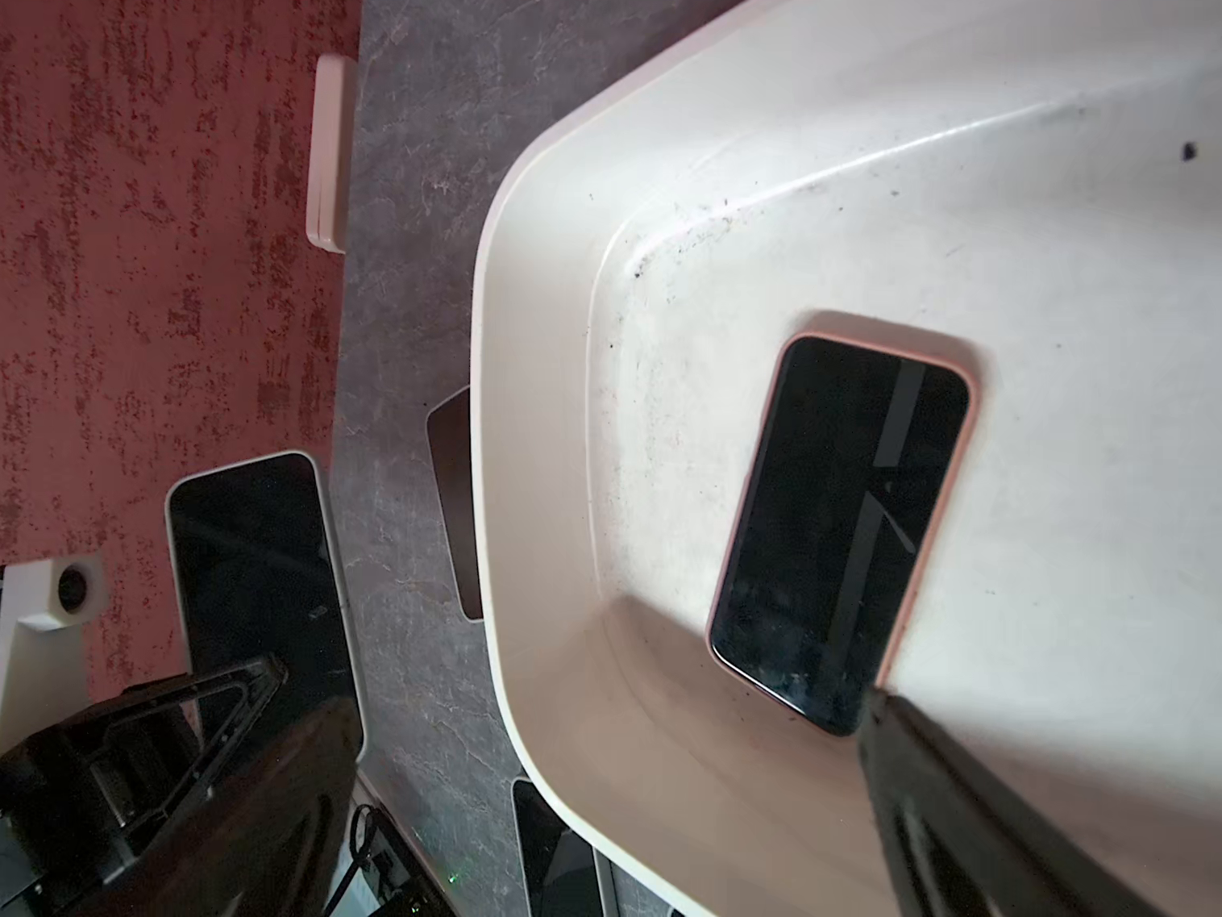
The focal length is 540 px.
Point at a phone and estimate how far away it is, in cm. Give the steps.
Location: (866, 410)
Edges: (789, 706), (884, 350)
Apparent size = sqrt((884 - 789)**2 + (706 - 350)**2) = 368 px
True size ~ 15.3 cm
Distance from the camera = focal length * true size / apparent size = 540 * 15.3 / 368 = 22.5 cm
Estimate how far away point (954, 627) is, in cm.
20.6
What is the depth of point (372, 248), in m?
0.50
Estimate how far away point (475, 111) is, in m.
0.39
